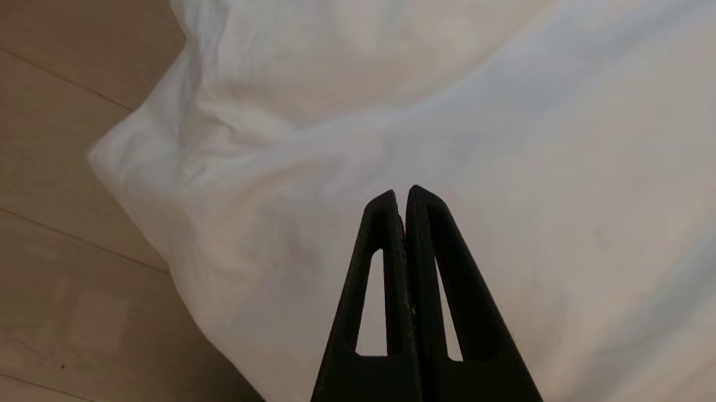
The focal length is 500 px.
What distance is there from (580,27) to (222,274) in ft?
0.664

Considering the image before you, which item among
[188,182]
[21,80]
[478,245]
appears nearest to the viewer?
[478,245]

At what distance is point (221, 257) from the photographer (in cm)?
25.2

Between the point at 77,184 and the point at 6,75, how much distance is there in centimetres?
16.7

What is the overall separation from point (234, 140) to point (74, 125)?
569mm

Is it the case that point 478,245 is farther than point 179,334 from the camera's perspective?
No

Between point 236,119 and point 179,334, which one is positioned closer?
point 236,119

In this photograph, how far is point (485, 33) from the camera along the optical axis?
0.712 ft

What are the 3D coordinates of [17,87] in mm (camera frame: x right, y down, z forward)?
(-459, -154, 675)

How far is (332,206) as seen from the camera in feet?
0.710

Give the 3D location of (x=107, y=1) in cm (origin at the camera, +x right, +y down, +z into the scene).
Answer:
(-35.6, -28.4, 71.9)

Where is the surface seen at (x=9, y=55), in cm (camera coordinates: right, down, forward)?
(-46.8, -19.6, 67.4)

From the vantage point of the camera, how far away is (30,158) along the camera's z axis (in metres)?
0.677

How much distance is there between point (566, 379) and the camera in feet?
0.633

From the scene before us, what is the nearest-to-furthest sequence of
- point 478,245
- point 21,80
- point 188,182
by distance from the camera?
point 478,245, point 188,182, point 21,80

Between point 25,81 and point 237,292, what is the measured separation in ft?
2.003

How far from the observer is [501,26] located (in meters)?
0.215

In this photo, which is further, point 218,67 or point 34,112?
point 34,112

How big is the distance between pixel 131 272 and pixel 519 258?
2.149 ft

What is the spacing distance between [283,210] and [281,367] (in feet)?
0.268

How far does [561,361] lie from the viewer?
0.193 metres

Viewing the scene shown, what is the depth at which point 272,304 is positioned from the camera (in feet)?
0.798

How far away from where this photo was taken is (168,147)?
26.7 cm
